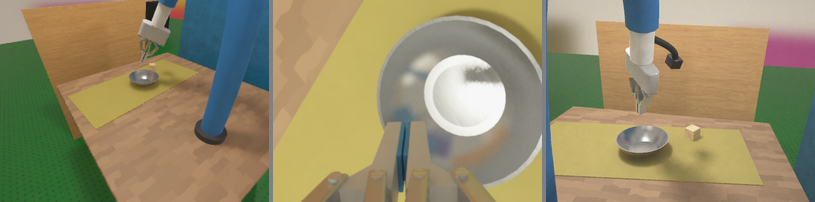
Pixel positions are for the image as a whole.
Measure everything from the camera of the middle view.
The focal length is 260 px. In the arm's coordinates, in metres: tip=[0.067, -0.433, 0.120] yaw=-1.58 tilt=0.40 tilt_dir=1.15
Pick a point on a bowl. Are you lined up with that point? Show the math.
Bowl: at (468, 96)
Spot straight below the gripper: (456, 95)
Gap right in the image: about 0.011 m
Gap up in the image: about 0.001 m
Image right, in the arm's axes = (cos(yaw), sin(yaw)) = (cos(-1.58), sin(-1.58)) = (-0.009, -1.000)
Image up, in the arm's axes = (-sin(yaw), cos(yaw)) = (1.000, -0.009)
Move = gap right * image right + gap up * image up = 0.011 * (-0.009, -1.000) + 0.001 * (1.000, -0.009) = (0.001, -0.011) m
Goal = tip + move = (0.067, -0.433) + (0.001, -0.011) = (0.068, -0.444) m
Distance to move = sqrt(0.001^2 + (-0.011)^2) = 0.011 m
Lined up (within 0.02 m)? 0.011 < 0.02, so yes
